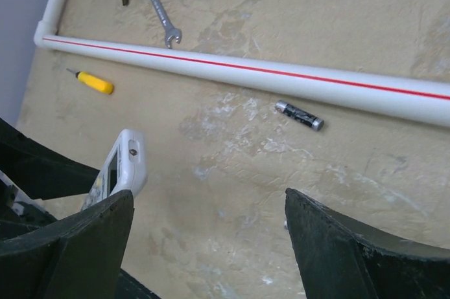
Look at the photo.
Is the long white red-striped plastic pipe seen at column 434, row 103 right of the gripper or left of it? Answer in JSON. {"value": "right"}
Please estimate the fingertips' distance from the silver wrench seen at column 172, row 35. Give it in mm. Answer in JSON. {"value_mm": 261}
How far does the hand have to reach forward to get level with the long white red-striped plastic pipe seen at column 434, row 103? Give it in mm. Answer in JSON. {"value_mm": 47}
